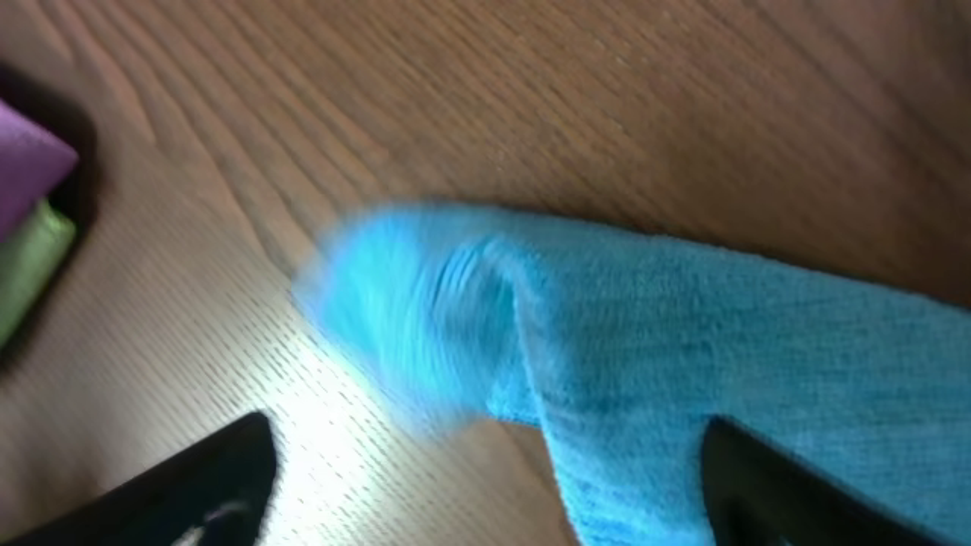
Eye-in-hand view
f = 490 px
Right now, the purple cloth located at (38, 160) is 239 millimeters from the gripper tips.
The lateral correction needed for the blue cloth located at (598, 332) is to the right.
The forward distance from the fingertips along the tool axis to the blue cloth located at (598, 332) is 76 millimeters.
